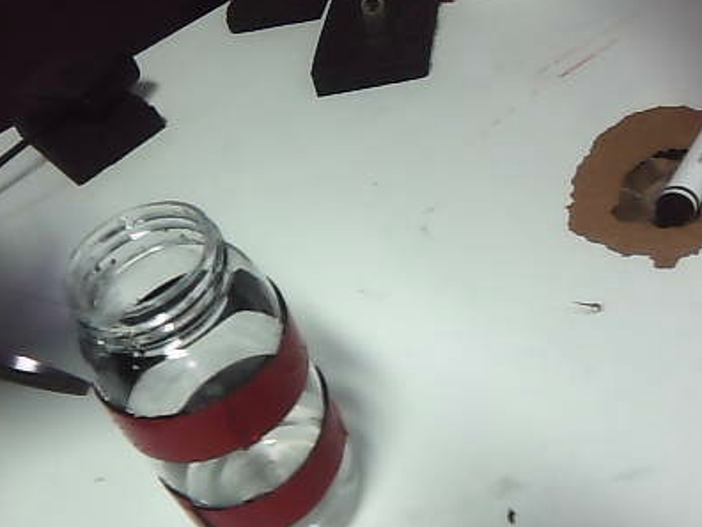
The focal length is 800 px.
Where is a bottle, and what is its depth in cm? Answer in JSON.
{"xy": [208, 378], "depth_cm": 22.5}
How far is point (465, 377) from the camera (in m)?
0.332
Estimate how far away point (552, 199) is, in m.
0.374
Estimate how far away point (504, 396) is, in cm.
32.2
